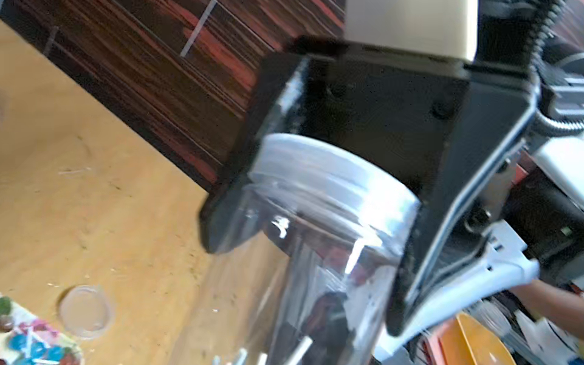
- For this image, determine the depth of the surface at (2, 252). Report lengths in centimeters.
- 40.6 cm.
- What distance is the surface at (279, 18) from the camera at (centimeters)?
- 67.4 cm.
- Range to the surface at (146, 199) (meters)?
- 0.624 m.
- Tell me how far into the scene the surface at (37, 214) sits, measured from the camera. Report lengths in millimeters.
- 468 mm.
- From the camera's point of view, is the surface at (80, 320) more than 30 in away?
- No.
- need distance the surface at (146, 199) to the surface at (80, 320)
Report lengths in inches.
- 9.2 in.
